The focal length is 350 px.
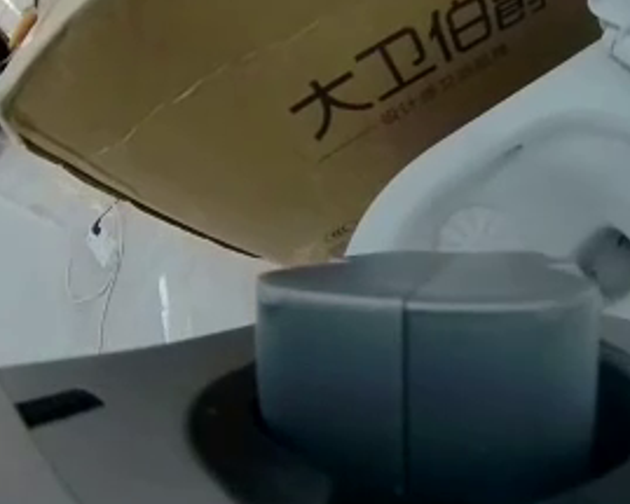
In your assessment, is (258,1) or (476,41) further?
(476,41)

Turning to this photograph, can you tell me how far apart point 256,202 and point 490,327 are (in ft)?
1.448

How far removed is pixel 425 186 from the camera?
0.319 meters

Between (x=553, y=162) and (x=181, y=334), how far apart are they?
1.010 metres

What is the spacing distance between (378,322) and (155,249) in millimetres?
1222

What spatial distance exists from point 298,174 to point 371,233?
162mm

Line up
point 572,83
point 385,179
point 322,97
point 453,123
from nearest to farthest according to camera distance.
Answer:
point 572,83 < point 322,97 < point 453,123 < point 385,179

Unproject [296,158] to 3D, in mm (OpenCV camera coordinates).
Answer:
(-25, -109, 432)

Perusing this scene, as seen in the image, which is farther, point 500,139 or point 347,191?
point 347,191

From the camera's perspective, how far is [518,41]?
1.083 feet

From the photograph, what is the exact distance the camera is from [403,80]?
361 mm

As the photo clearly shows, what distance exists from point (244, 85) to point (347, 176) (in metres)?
0.198

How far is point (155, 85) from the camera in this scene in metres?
0.310

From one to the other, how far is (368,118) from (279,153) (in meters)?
0.112

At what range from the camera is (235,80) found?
1.066ft

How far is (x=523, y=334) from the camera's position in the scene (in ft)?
0.194

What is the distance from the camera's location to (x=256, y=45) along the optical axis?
0.295 metres

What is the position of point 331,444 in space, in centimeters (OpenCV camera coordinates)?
(0.1, 4.1, 7.9)

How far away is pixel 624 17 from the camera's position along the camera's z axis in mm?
174

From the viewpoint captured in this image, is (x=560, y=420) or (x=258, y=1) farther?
(x=258, y=1)

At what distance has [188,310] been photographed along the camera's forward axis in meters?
1.052

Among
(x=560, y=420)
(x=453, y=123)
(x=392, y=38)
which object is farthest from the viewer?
(x=453, y=123)

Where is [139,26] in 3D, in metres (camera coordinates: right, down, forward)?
(-0.154, -0.161, 0.256)
